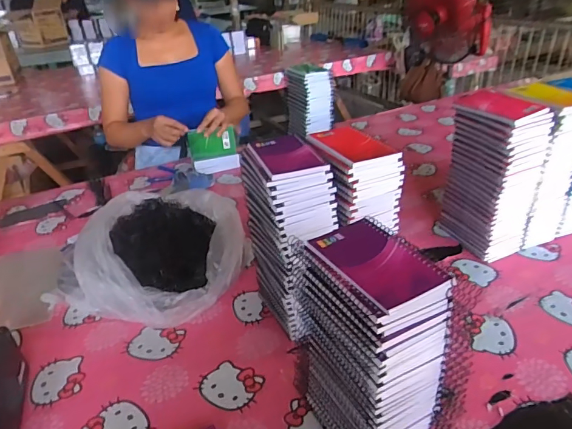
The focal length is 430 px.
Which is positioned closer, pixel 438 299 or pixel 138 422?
pixel 438 299

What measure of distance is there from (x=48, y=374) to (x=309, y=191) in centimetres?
48.9

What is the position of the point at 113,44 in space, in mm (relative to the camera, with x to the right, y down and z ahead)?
(-524, -517, 1310)

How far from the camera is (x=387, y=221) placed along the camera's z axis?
2.164 feet

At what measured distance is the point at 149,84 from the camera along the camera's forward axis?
4.545 ft

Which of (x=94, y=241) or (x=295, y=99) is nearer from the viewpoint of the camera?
(x=94, y=241)

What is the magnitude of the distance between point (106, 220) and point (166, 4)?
2.529 ft

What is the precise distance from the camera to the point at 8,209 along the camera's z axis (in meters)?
1.153

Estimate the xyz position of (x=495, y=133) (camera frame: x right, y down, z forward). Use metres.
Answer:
(0.352, -0.135, 0.724)

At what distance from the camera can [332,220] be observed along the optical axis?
24.17 inches

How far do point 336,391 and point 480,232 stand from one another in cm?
47.8

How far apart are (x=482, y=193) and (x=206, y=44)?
3.434 feet

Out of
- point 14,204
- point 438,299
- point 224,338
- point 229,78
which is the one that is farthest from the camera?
point 229,78

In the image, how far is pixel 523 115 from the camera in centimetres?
69.9

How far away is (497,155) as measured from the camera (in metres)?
0.729

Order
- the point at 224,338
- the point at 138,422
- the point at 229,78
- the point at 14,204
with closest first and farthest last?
the point at 138,422
the point at 224,338
the point at 14,204
the point at 229,78

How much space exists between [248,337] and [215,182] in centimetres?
60.1

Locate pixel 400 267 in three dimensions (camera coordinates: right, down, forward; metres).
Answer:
(0.110, 0.051, 0.414)

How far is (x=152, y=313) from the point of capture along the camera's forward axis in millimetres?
720

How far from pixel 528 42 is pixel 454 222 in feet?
5.853

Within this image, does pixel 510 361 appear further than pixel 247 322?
No

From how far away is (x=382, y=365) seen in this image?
390mm

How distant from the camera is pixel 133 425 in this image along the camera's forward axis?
0.578 metres
